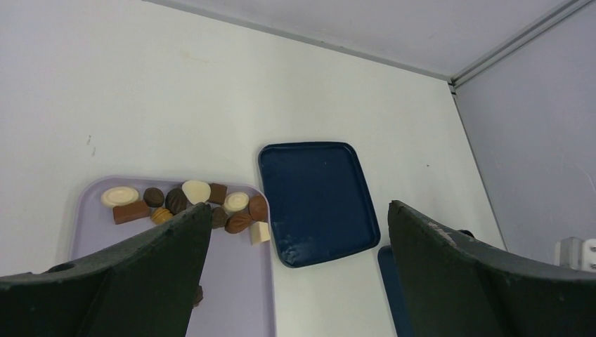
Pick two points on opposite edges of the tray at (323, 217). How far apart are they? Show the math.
Physical span ~ 18.9 cm
Edges: (304, 142), (332, 259)
Span in the image = sqrt((332 - 304)**2 + (259 - 142)**2) = 120 px
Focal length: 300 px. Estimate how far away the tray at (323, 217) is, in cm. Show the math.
Depth = focal length * physical span / span in the image = 300 * 18.9 / 120 = 47.2 cm
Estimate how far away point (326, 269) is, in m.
0.45
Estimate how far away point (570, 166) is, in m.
0.64
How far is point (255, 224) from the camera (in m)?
0.40
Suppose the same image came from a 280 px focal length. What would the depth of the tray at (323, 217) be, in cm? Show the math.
Depth = focal length * physical span / span in the image = 280 * 18.9 / 120 = 44.1 cm
